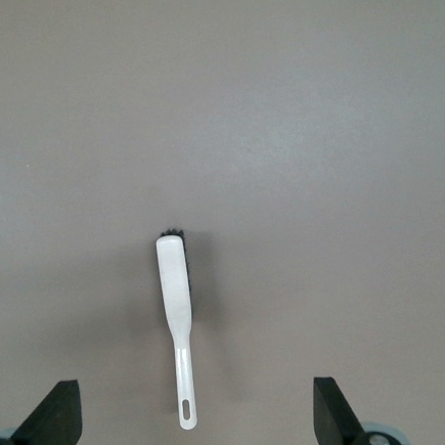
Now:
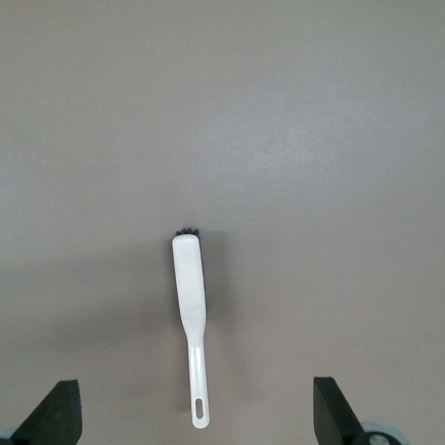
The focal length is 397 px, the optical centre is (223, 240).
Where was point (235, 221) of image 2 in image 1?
[220, 221]
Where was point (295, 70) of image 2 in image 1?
[275, 68]
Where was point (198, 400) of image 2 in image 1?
[186, 401]
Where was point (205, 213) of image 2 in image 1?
[189, 213]
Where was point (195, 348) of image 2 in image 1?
[182, 349]
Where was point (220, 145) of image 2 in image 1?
[202, 146]
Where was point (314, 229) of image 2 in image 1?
[299, 228]
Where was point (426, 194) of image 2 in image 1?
[410, 190]
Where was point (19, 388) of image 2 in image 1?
[9, 392]
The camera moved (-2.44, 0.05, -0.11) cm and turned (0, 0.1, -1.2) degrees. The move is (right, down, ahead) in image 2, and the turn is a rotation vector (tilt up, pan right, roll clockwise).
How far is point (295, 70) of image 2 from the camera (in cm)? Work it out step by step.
In image 1: (275, 68)
Lens distortion: small
With the camera's turn undone = (275, 68) rotated by (0, -0.1, 1.2) degrees = (278, 69)
Shift in x = 278 - 295 = -17 px
Pixels from centre = 278 - 223 = 55 px
Depth = (focal length * move right - pixels from centre * move ahead) / shift = (397 * (-2.44) - 55 * (-0.11)) / (-17) = (-968.68 - (-6.05)) / (-17) = -962.63 / (-17) = 56.6 cm
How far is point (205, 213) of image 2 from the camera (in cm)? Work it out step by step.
In image 1: (189, 213)
Lens distortion: small
With the camera's turn undone = (189, 213) rotated by (0, -0.1, 1.2) degrees = (189, 212)
Shift in x = 189 - 205 = -16 px
Pixels from centre = 189 - 223 = -34 px
Depth = (focal length * move right - pixels from centre * move ahead) / shift = (397 * (-2.44) - (-34) * (-0.11)) / (-16) = (-968.68 - 3.74) / (-16) = -972.42 / (-16) = 60.8 cm
